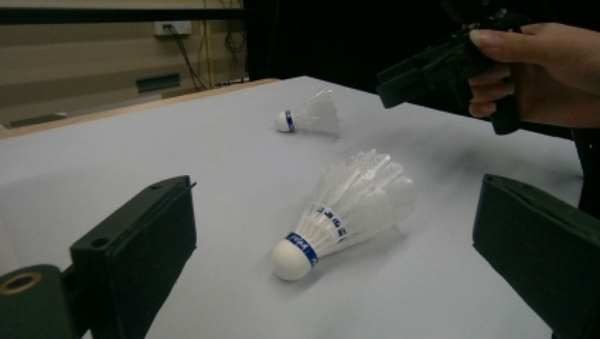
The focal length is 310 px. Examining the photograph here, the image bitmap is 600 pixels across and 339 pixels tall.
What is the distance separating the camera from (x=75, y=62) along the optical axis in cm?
121.0

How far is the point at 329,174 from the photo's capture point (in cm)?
21.9

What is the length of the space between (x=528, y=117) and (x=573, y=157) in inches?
4.84

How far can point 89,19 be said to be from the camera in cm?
93.3

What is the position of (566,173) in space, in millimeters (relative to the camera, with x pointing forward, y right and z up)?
(328, 286, -4)

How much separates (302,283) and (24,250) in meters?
0.190

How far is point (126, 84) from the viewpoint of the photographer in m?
1.375

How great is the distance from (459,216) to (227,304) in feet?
0.647

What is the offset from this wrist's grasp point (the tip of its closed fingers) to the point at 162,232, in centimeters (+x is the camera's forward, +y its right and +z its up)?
(-3.7, -4.4, -0.8)

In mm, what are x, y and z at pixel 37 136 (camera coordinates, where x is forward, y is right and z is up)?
(357, -309, 39)

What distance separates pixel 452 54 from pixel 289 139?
0.199m

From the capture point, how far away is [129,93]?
1403mm

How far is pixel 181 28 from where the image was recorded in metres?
1.432

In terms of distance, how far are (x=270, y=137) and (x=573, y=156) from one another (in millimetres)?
364

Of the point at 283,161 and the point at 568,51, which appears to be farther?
the point at 283,161

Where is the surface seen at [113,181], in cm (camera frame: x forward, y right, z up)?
(28.6, -17.5, -1.1)

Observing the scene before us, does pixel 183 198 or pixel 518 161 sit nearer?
pixel 183 198

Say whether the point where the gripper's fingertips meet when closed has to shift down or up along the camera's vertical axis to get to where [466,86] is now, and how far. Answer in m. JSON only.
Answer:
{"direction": "up", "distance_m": 0.082}

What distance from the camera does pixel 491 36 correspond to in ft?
0.813

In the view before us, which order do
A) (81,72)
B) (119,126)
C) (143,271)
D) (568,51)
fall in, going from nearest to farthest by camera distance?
(143,271), (568,51), (119,126), (81,72)

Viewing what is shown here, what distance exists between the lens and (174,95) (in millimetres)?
1561

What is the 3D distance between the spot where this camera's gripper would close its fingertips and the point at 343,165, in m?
0.106

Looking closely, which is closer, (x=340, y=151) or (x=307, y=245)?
(x=307, y=245)

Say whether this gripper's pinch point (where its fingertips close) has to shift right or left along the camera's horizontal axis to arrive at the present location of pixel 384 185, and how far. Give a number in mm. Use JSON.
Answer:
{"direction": "right", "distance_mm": 46}

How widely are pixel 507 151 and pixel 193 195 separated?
363mm

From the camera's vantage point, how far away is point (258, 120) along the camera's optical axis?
43.5 centimetres

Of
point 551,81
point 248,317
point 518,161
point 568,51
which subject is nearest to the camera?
point 248,317
